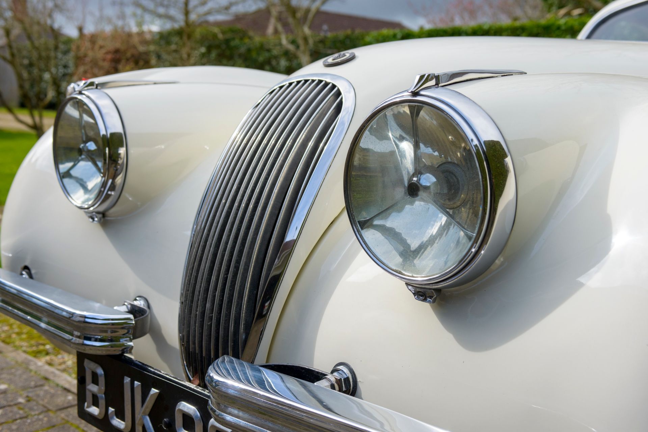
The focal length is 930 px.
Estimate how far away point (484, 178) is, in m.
0.95
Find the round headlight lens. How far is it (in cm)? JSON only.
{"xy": [415, 192], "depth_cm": 100.8}
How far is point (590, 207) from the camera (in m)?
0.96
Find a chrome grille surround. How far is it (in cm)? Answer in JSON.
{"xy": [256, 216], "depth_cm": 121.0}
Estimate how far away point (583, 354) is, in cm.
91.2
